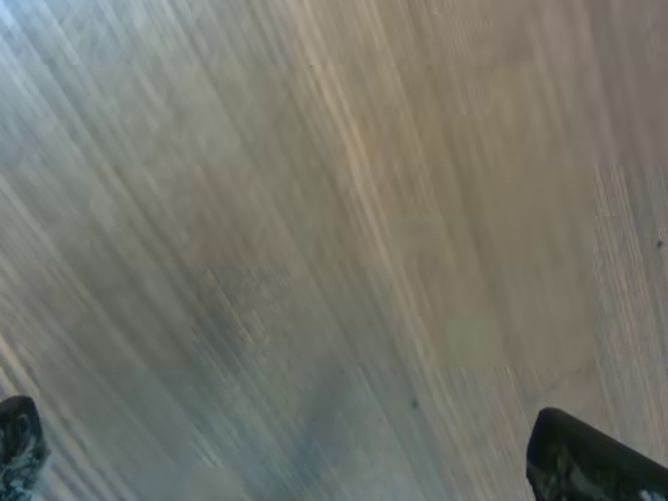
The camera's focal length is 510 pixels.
**Report the point-to-point distance between the point at x=413, y=427 and the point at x=11, y=435.
a: 2.3 inches
b: 7.3 inches
c: 4.1 inches**
b: 7.3 inches

**From where this photo was taken, how far away is the point at x=475, y=262?
a: 4.5 inches
b: 2.2 inches
c: 9.0 inches**
c: 9.0 inches

**Depth to the point at x=413, y=427, please.
a: 9.2 inches
b: 17.1 inches
c: 2.7 inches
d: 5.0 inches**
a: 9.2 inches

**Work out how far the point at x=391, y=115 is from the camera's viewpoint.
a: 7.6 inches
b: 2.7 inches
c: 4.5 inches**
a: 7.6 inches

**4 inches — is the point at x=341, y=60 closer than that to the camera?
a: Yes
b: No**
b: No

**How much extra distance from the camera does the point at x=544, y=194 have compared with the point at x=11, y=435?
a: 3.5 inches
b: 2.0 inches
c: 1.2 inches
d: 6.2 inches**
d: 6.2 inches

**From where this photo was taken, how far away is the point at x=260, y=260?
a: 5.0 inches
b: 2.5 inches
c: 3.6 inches
d: 7.2 inches**
d: 7.2 inches

